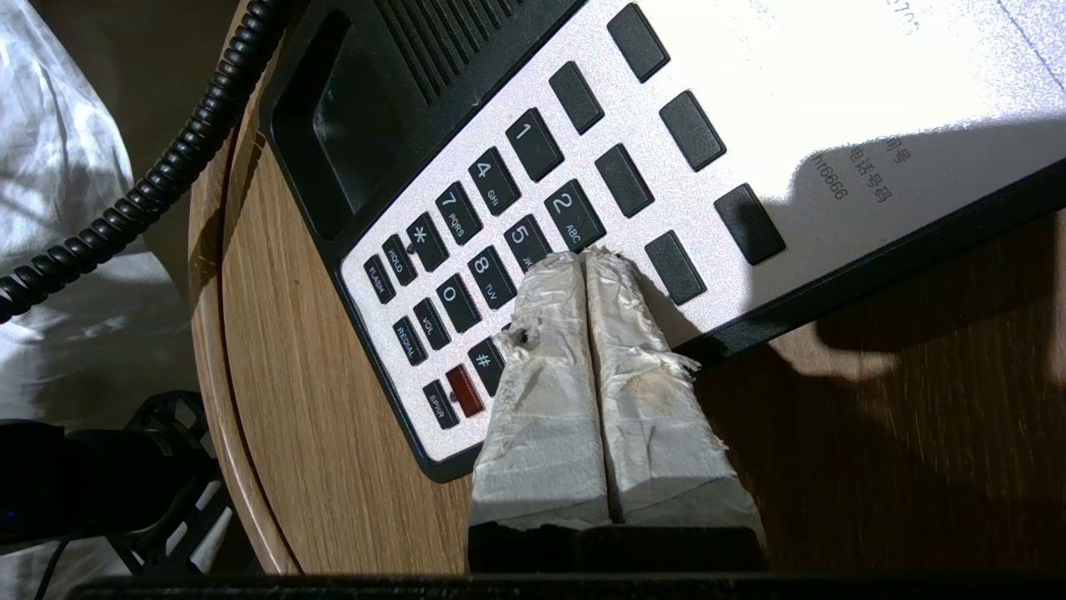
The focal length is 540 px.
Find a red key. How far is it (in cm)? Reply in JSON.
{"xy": [460, 384], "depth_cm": 15.5}
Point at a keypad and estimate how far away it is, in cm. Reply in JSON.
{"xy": [568, 207], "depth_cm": 12.5}
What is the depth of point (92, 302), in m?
0.436
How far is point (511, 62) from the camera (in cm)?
12.5
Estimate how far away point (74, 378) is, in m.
0.493
